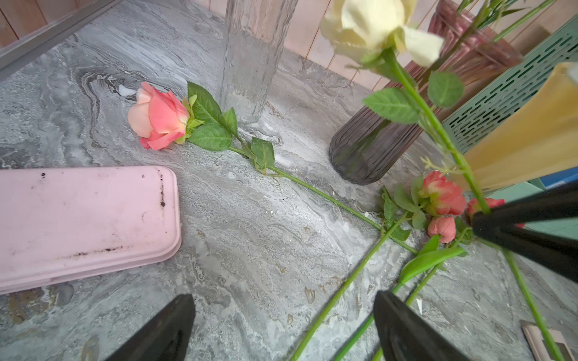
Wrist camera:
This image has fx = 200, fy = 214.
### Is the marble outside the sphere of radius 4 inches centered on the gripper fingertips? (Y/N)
Y

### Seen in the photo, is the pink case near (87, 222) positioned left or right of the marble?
left

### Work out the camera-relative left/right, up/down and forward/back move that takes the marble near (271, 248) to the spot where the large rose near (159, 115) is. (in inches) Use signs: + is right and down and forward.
(-5, -6, -1)

